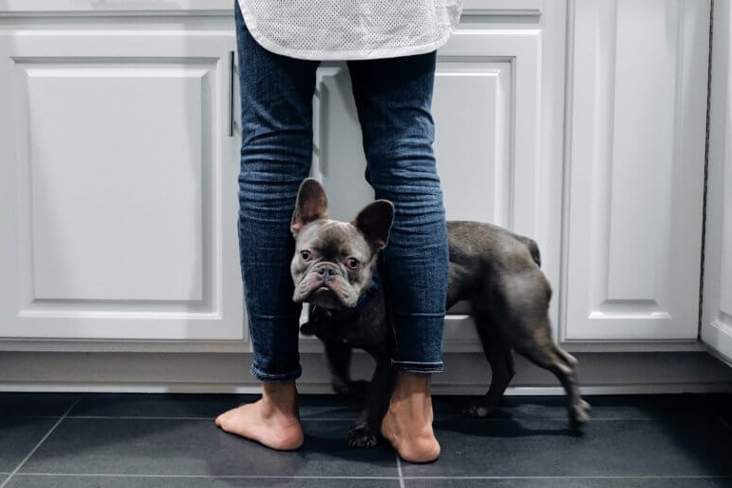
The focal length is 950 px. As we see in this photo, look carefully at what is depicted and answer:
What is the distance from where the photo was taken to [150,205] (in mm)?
1792

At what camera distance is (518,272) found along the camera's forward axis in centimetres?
166

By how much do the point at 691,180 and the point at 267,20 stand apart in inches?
34.8

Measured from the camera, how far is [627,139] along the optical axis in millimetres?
1795

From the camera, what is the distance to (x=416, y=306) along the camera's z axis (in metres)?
1.49

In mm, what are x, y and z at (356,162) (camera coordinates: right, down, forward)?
(-18, -152, 1763)

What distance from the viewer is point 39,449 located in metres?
1.57

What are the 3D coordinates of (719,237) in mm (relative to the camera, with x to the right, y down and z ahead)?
(653, -12, 1779)

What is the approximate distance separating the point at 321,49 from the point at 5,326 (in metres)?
0.87

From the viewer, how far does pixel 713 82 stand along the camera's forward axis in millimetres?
1787

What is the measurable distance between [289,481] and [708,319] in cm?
88

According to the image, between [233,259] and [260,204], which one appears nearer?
[260,204]

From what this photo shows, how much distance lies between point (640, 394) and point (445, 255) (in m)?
0.65

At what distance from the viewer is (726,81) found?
1.74 metres

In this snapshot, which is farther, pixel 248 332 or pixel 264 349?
pixel 248 332

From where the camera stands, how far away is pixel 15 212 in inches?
70.8

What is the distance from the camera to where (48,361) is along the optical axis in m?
1.91

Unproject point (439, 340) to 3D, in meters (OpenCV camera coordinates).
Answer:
(0.12, 0.15, 1.53)

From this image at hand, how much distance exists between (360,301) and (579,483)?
17.1 inches

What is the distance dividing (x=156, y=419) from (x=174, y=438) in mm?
121
